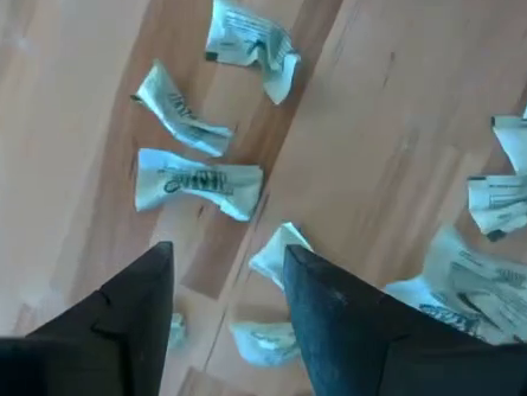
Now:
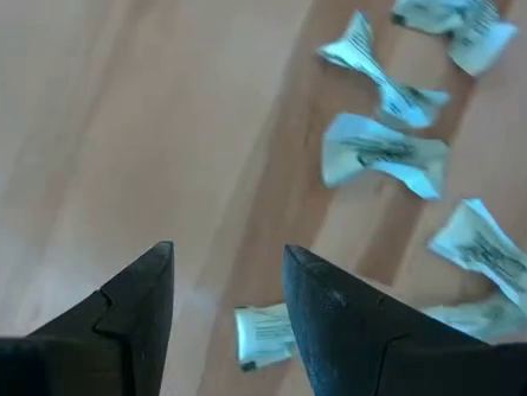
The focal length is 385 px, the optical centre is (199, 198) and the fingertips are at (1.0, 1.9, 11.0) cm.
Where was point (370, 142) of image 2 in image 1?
[178, 171]
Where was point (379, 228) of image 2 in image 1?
[201, 245]
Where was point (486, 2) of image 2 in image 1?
[283, 35]
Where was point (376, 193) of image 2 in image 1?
[197, 214]
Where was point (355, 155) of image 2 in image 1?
[165, 183]
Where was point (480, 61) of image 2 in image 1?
[280, 90]
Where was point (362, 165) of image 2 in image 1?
[167, 192]
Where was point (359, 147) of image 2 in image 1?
[173, 174]
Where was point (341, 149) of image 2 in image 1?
[158, 177]
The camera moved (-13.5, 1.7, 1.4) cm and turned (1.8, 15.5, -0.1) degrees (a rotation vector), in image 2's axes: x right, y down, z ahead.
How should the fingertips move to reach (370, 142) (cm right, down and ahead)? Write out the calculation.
In image 1: (178, 171)
Lens distortion: small
Without the rotation = (178, 171) rotated by (-1.8, -15.5, 0.1) degrees = (69, 182)
Disparity in x = 69 − 370 = -301 px
Pixels from centre = 69 − 199 = -130 px
Depth = (focal length × move right − pixels from centre × move ahead) / disparity = (385 × (-13.5) − (-130) × 1.4) / (-301) = (-5197.5 − (-182)) / (-301) = -5015.5 / (-301) = 16.7 cm
Right of the camera = (x − centre x) × depth / focal length = (370 − 199) × 16.7 / 385 = 7.4 cm
Down from the camera = (y − centre y) × depth / focal length = (142 − 198) × 16.7 / 385 = -2.4 cm
Offset = (right, down, depth) − fingertips = (7.4, -2.4, 16.7) − (1.0, 1.9, 11.0) = (6.4, -4.3, 5.7) cm
Between the fingers? no
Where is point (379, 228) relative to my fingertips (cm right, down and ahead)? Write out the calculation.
In image 1: (201, 245)
Lens distortion: small
Without the rotation = (201, 245) rotated by (-1.8, -15.5, 0.1) degrees = (94, 259)
Disparity in x = 94 − 379 = -285 px
Pixels from centre = 94 − 199 = -105 px
Depth = (focal length × move right − pixels from centre × move ahead) / disparity = (385 × (-13.5) − (-105) × 1.4) / (-285) = (-5197.5 − (-147)) / (-285) = -5050.5 / (-285) = 17.7 cm
Right of the camera = (x − centre x) × depth / focal length = (379 − 199) × 17.7 / 385 = 8.3 cm
Down from the camera = (y − centre y) × depth / focal length = (228 − 198) × 17.7 / 385 = 1.4 cm
Offset = (right, down, depth) − fingertips = (8.3, 1.4, 17.7) − (1.0, 1.9, 11.0) = (7.3, -0.5, 6.7) cm
Between the fingers? no
